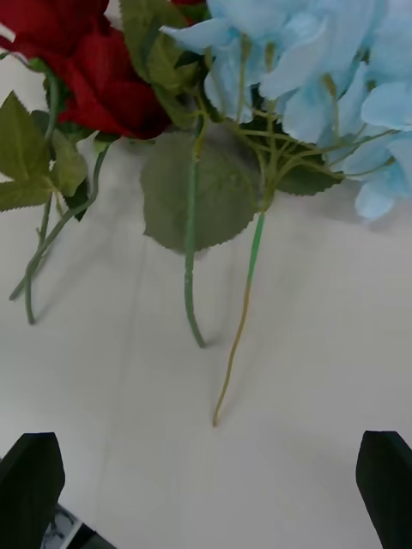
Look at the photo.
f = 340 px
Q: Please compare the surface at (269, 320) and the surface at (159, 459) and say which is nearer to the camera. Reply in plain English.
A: The surface at (269, 320) is the nearer one.
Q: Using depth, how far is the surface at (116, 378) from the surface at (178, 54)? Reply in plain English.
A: roughly 11.1in
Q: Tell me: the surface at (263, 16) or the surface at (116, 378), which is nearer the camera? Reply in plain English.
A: Should be the surface at (263, 16).
